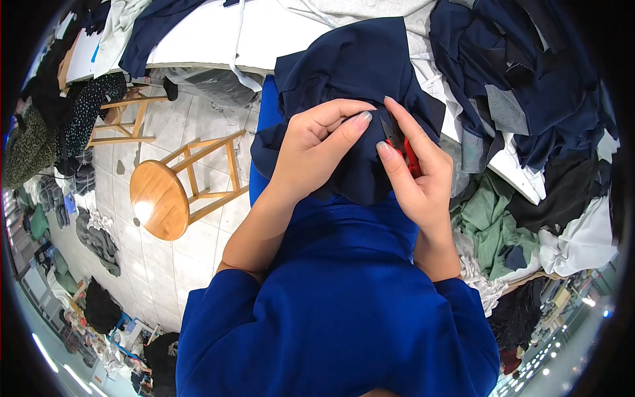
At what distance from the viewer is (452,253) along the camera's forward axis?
0.851ft

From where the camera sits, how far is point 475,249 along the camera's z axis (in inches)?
29.16

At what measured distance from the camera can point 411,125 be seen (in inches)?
6.24

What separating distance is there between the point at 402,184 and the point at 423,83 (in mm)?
279

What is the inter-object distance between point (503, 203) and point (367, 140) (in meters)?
0.890

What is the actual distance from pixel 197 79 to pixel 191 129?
449 millimetres

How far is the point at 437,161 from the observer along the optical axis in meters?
0.159

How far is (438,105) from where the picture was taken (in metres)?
0.305

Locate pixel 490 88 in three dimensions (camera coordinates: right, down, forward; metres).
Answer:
(0.351, -0.222, 0.241)

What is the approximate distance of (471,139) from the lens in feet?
1.095

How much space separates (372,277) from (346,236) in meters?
0.116

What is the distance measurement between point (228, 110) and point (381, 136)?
1.018 meters

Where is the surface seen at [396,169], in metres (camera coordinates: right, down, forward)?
(0.076, -0.028, 0.177)

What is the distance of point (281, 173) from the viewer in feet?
0.638

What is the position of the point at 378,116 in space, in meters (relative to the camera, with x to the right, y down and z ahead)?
(0.058, -0.074, 0.165)

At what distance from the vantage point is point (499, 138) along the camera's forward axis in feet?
0.982

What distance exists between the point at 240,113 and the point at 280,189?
37.05 inches

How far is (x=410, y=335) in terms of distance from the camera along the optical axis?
16.2 cm
